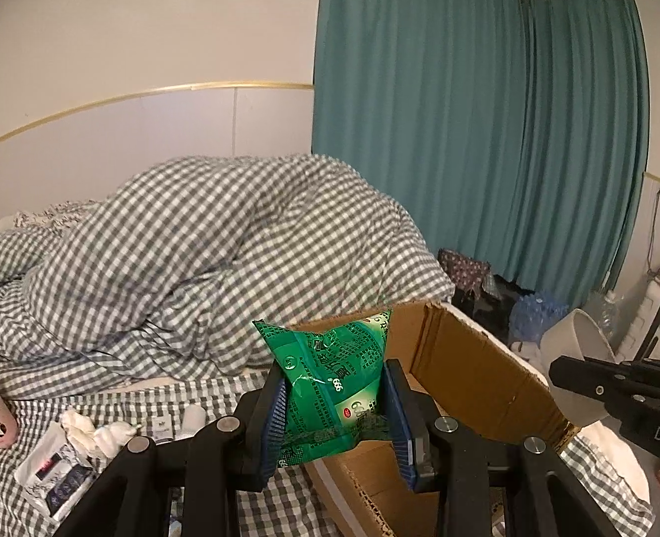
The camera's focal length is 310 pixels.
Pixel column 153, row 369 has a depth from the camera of 44.0 cm.
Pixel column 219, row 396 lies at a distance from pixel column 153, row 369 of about 13.4 cm.
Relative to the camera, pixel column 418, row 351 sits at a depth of 44.4 cm.
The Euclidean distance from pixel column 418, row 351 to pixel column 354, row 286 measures 15.1 cm.
